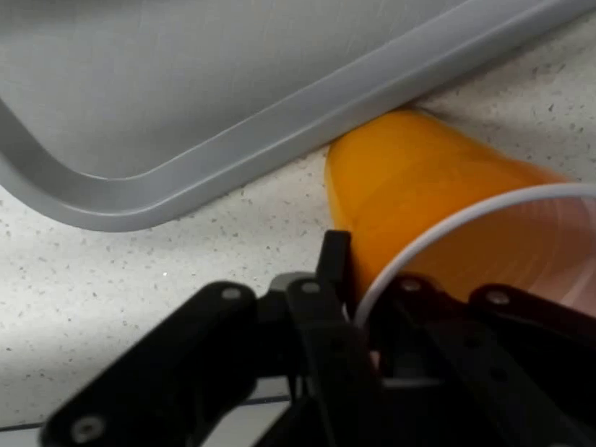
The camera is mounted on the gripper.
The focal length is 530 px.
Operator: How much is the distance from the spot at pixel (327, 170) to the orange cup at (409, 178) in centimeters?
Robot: 7.4
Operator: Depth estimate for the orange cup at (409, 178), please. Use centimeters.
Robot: 15.5
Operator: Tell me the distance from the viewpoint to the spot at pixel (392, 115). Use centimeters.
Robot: 21.4
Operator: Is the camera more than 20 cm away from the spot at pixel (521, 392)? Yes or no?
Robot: No.
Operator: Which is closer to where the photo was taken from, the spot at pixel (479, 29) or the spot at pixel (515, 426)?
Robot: spot at pixel (515, 426)
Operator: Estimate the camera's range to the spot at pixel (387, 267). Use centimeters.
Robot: 13.3
